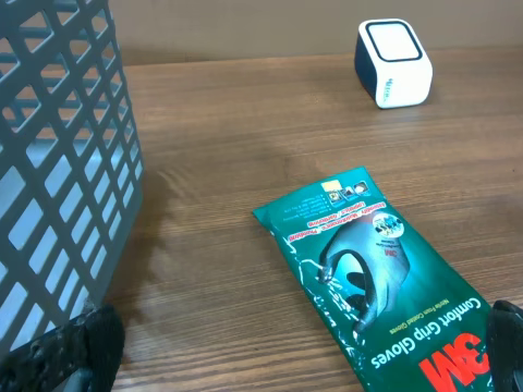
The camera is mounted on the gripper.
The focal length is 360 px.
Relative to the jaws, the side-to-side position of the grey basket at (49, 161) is 5.6in to the left.
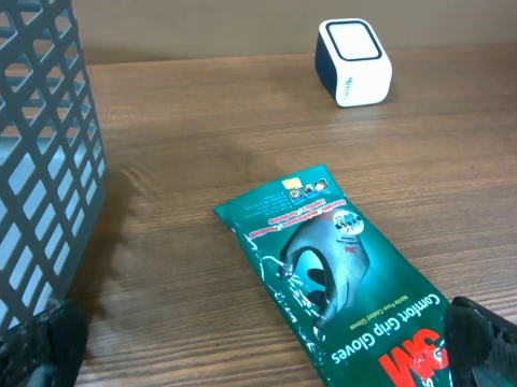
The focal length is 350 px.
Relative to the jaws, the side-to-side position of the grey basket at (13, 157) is 5.6in to the left.
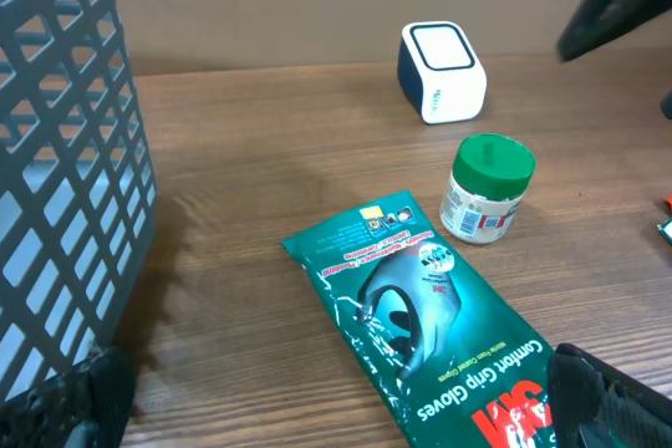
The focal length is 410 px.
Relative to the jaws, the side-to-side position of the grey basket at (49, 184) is 5.6in to the left.
